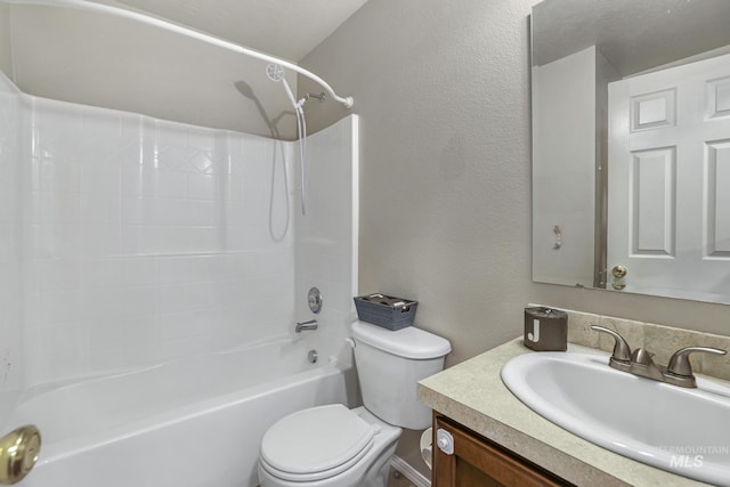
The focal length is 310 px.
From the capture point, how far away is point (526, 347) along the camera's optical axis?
94 centimetres

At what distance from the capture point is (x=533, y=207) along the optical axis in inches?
41.0

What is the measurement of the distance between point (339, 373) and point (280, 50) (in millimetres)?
2155

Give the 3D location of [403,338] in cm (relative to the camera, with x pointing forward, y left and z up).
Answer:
(129, -16, -39)

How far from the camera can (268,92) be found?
7.50 feet

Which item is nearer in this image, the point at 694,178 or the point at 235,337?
the point at 694,178

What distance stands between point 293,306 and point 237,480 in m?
1.15

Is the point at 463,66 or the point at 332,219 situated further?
the point at 332,219

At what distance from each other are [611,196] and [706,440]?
60 cm

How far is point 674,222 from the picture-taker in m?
0.80

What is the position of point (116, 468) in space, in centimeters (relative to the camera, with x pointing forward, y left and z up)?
(107, 85, -77)

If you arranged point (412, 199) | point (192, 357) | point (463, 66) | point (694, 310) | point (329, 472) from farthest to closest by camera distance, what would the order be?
point (192, 357) > point (412, 199) > point (463, 66) > point (329, 472) > point (694, 310)

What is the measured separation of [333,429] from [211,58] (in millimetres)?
2279

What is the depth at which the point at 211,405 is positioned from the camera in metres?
1.25

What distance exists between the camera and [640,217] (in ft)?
2.81

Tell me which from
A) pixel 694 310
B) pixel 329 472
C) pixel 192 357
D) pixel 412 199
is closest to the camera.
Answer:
pixel 694 310

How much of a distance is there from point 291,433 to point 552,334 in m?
0.95

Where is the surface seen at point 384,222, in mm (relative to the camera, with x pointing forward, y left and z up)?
(1612, -103, 106)

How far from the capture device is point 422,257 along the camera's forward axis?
142 centimetres

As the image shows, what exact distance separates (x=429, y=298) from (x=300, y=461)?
775 mm

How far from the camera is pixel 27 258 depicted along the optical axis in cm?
151

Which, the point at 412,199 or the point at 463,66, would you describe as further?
the point at 412,199

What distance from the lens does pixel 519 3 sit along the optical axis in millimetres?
1068
